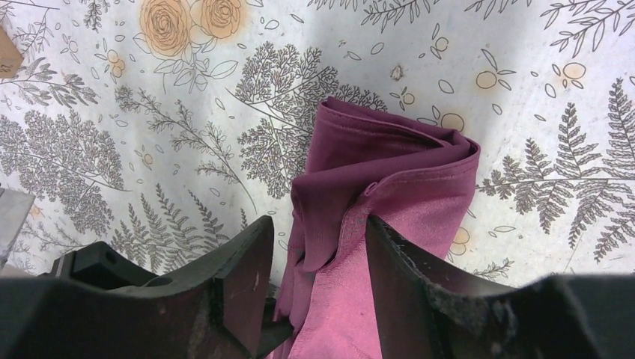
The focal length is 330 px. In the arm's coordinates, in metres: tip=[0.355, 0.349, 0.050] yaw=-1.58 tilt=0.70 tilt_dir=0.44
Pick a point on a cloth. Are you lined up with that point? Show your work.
Cloth: pixel (391, 164)
Spot straight below the gripper: (322, 219)
Offset right in the image: about 0.030 m
Offset up in the image: about 0.026 m
Image right, in the arm's axes = (cos(yaw), sin(yaw)) = (cos(-1.58), sin(-1.58)) = (-0.009, -1.000)
Image up, in the arm's axes = (-sin(yaw), cos(yaw)) = (1.000, -0.009)
Move = offset right * image right + offset up * image up = 0.030 * (-0.009, -1.000) + 0.026 * (1.000, -0.009) = (0.026, -0.030) m
Target = tip + move = (0.355, 0.349) + (0.026, -0.030) = (0.381, 0.319) m
Length of the move = sqrt(0.026^2 + (-0.030)^2) = 0.040 m
Lined up (within 0.02 m)? 0.040 >= 0.02, so no
